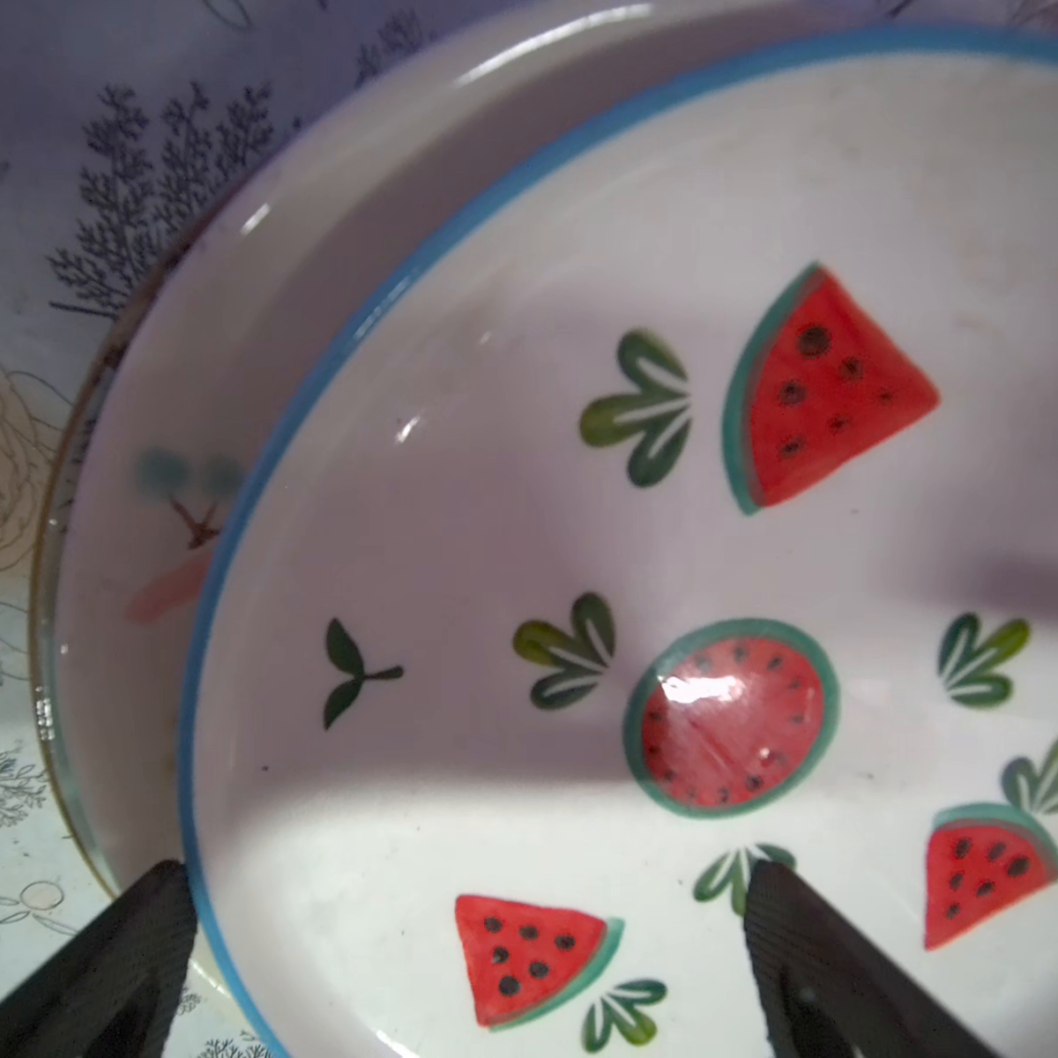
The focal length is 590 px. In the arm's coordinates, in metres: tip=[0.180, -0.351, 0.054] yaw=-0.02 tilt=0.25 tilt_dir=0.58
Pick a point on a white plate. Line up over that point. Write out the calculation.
White plate: pixel (1030, 570)
Where the gripper would land: (450, 823)
Offset right in the picture ≈ 0.107 m
Offset up in the picture ≈ 0.041 m
Picture right, in the arm's axes = (cos(yaw), sin(yaw)) = (cos(-0.02), sin(-0.02)) = (1.000, -0.020)
Picture up, in the arm's axes = (-sin(yaw), cos(yaw)) = (0.020, 1.000)
Move = offset right × picture right + offset up × picture up = 0.107 × (1.000, -0.020) + 0.041 × (0.020, 1.000) = (0.108, 0.039) m
Target = tip + move = (0.180, -0.351) + (0.108, 0.039) = (0.288, -0.312) m
Length of the move = √(0.108² + 0.039²) = 0.115 m
Already lined up (within 0.02 m)? 0.115 ≥ 0.02, so no
